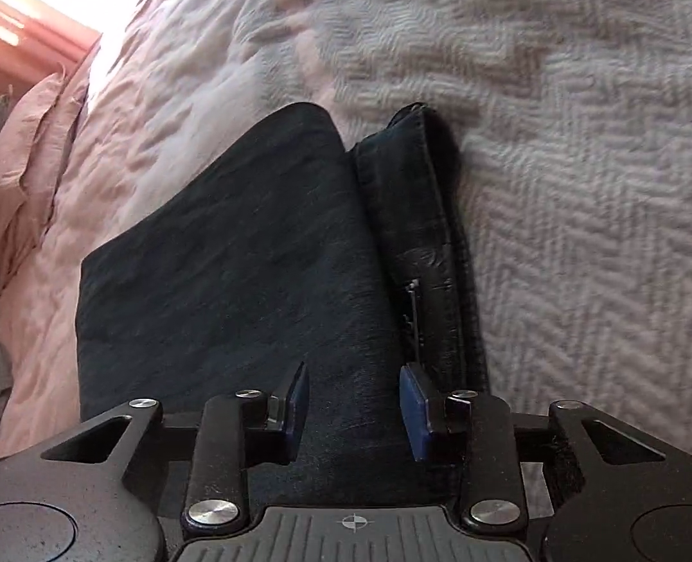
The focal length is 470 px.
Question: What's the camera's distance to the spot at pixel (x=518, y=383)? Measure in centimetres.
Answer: I'd say 15.7 centimetres.

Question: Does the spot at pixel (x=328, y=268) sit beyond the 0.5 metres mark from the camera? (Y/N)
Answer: N

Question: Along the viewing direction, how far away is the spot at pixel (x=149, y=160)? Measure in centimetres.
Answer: 52.6 centimetres.

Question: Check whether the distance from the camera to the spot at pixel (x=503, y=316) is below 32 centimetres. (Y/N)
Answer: Y

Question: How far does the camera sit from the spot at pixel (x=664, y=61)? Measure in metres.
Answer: 0.142 metres from the camera.

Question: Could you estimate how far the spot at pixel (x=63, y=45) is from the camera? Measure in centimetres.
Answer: Its depth is about 155.9 centimetres.

